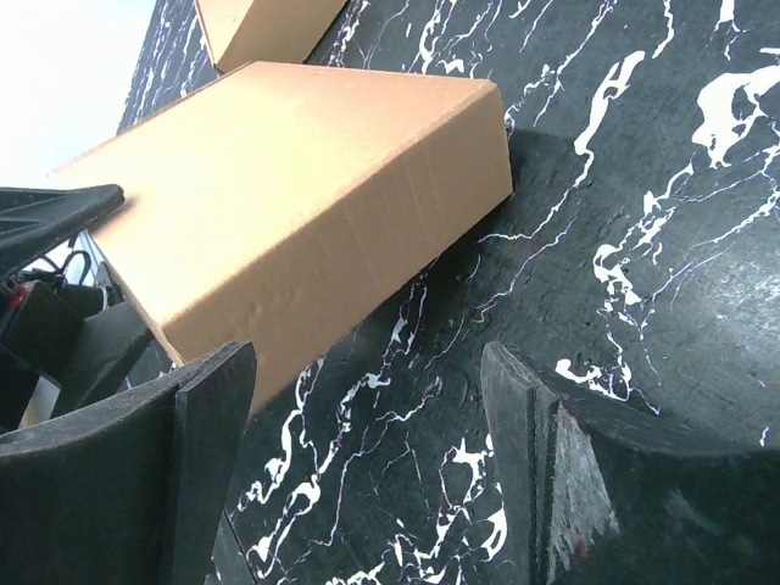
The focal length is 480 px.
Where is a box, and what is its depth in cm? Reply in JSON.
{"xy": [290, 191], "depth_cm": 20.6}
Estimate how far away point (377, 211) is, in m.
0.207
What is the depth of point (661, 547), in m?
0.061
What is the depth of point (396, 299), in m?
0.309
